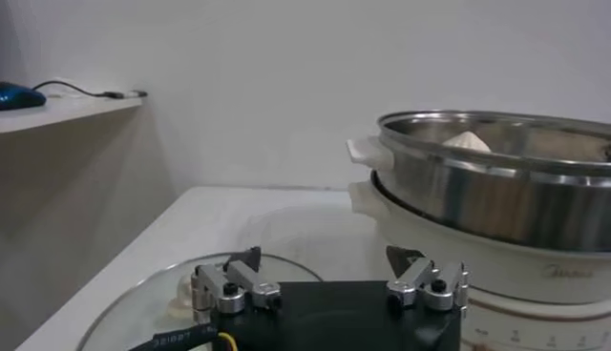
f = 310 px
- point (258, 88) depth estimate (meters): 0.676
- point (505, 257) depth estimate (meters): 0.263
- point (43, 157) depth estimate (meters): 0.751
